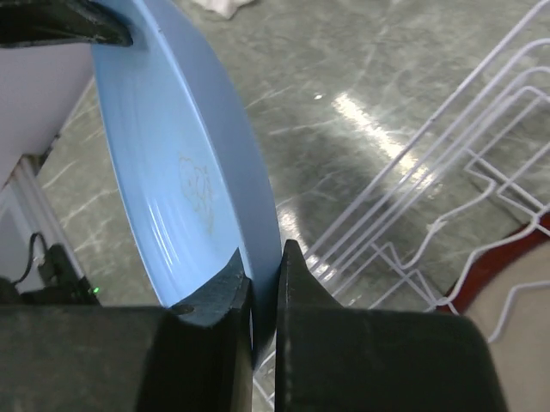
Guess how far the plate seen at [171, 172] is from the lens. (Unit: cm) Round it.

21

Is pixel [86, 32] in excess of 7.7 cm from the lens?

Yes.

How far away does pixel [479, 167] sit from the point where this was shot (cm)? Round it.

29

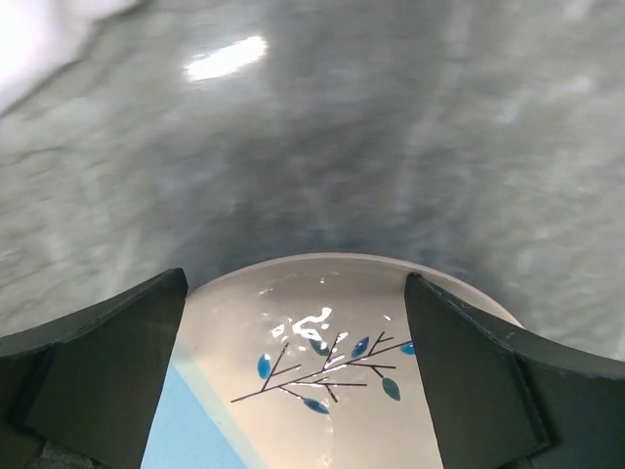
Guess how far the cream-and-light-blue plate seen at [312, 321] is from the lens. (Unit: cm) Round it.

17

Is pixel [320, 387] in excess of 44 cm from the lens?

No.

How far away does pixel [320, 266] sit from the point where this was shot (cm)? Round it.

16

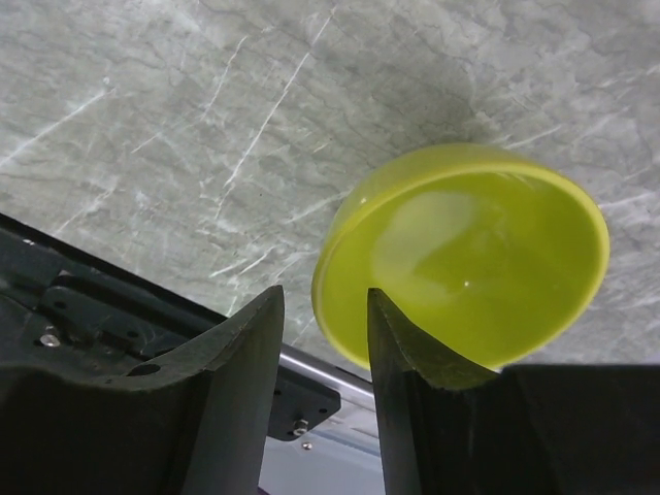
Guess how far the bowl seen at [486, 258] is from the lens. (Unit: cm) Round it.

19

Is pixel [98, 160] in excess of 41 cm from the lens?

No.

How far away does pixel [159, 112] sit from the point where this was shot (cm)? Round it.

17

